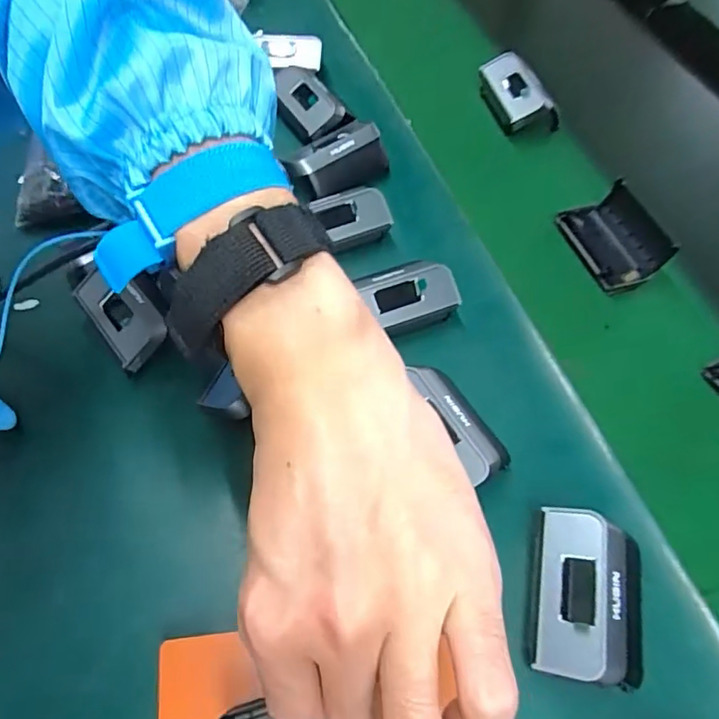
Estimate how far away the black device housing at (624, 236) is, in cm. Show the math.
Opposite edges: (576, 208), (636, 287)
Real size ~ 6.8 cm
Size in the image = sqrt((636 - 576)**2 + (287 - 208)**2) = 99 px
Focal length ~ 530 px
Depth = focal length * real size / size in the image = 530 * 6.8 / 99 = 36.4 cm
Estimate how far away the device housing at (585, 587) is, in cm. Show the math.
Opposite edges: (584, 509), (584, 683)
Real size ~ 8.1 cm
Size in the image = 683 - 509 = 174 px
Depth = focal length * real size / size in the image = 530 * 8.1 / 174 = 24.7 cm
